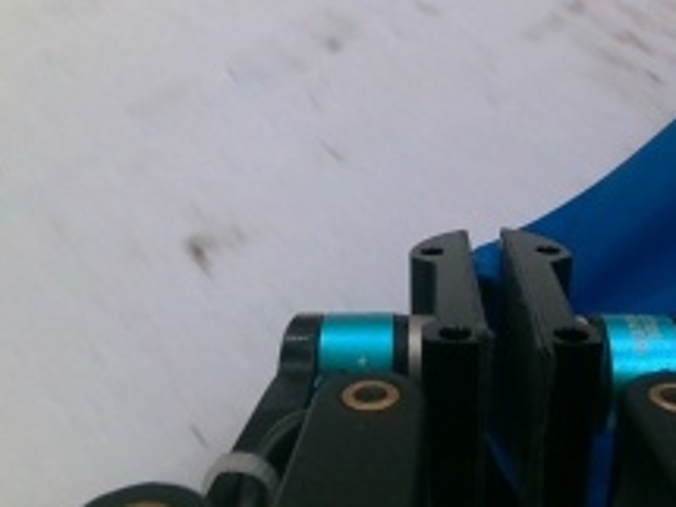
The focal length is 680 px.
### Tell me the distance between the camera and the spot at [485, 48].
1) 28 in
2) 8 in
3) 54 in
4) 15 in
2) 8 in

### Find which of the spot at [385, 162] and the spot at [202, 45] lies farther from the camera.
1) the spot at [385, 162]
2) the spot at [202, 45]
2) the spot at [202, 45]

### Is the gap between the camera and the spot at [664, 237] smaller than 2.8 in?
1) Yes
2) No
2) No

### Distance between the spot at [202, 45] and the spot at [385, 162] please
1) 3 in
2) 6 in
1) 3 in

